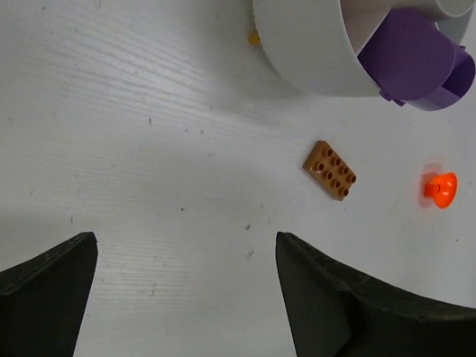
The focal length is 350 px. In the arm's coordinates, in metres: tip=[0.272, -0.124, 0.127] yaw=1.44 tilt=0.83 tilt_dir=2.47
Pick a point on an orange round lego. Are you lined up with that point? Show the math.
Orange round lego: pixel (442, 187)
Where the gripper would land, going straight down: (108, 195)
Offset right in the picture ~ 0.416 m
Offset up in the picture ~ -0.029 m (as if seen from straight overhead; perspective puts the point's pixel above the landing spot)
Picture right, in the arm's axes = (cos(yaw), sin(yaw)) = (cos(1.44), sin(1.44)) = (0.130, 0.991)
Picture up, in the arm's axes = (-sin(yaw), cos(yaw)) = (-0.991, 0.130)
Move = offset right * picture right + offset up * picture up = 0.416 * (0.130, 0.991) + (-0.029) * (-0.991, 0.130) = (0.083, 0.408) m
Goal = tip + move = (0.272, -0.124) + (0.083, 0.408) = (0.355, 0.284) m
Length of the move = sqrt(0.083**2 + 0.408**2) = 0.416 m
Lined up (within 0.02 m)? 0.416 >= 0.02, so no
